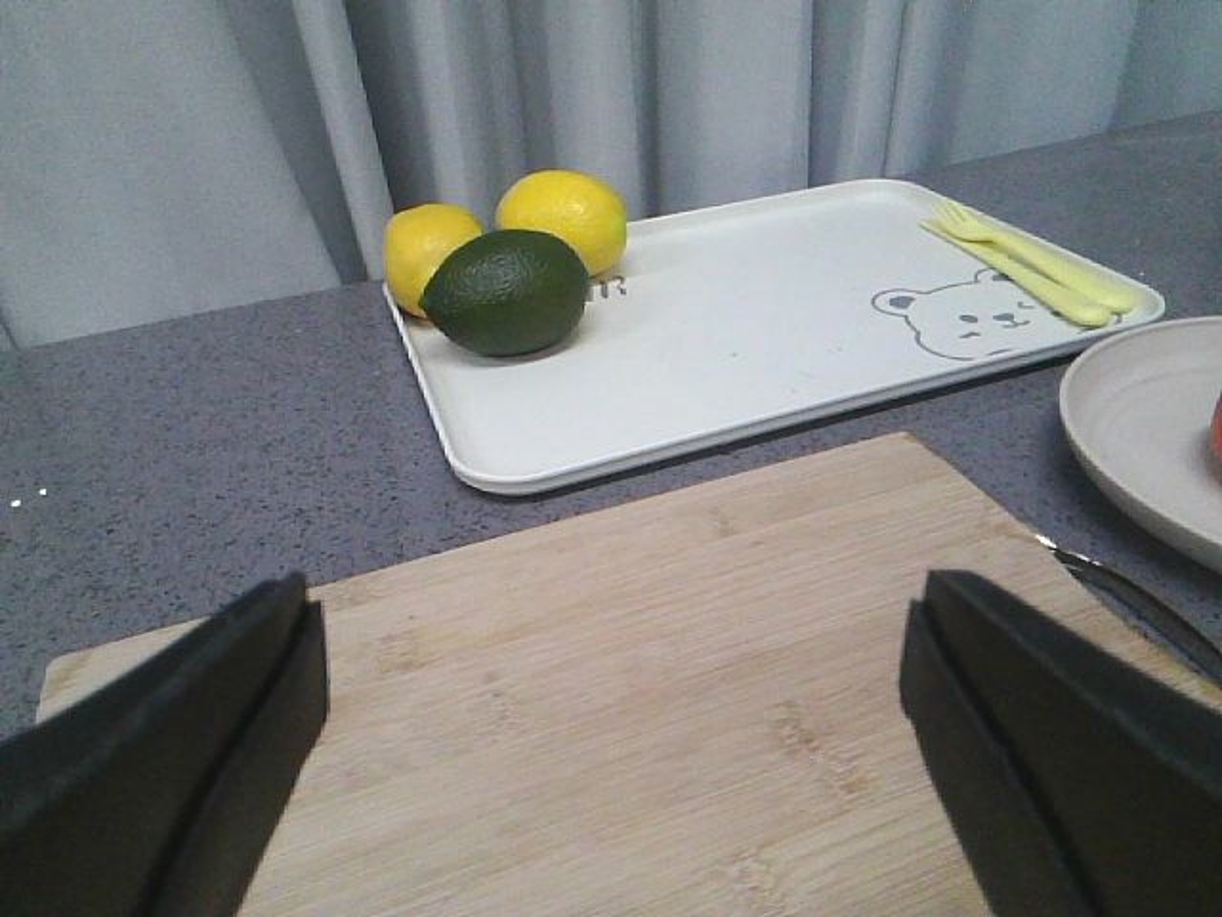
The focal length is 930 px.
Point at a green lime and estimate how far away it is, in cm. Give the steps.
Position in the image: (506, 295)
Edges: (424, 293), (585, 293)
Apparent size = 585 - 424 = 161 px
True size: about 8.1 cm
Depth = focal length * true size / apparent size = 930 * 8.1 / 161 = 46.8 cm
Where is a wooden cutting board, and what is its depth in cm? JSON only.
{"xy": [625, 707], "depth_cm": 27.7}
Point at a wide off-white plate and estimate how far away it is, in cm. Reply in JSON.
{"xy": [1138, 396], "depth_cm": 41.9}
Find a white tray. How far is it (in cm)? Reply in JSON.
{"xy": [766, 314], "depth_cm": 52.5}
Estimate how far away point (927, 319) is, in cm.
50.8
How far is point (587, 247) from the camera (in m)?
0.546
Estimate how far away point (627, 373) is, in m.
0.477
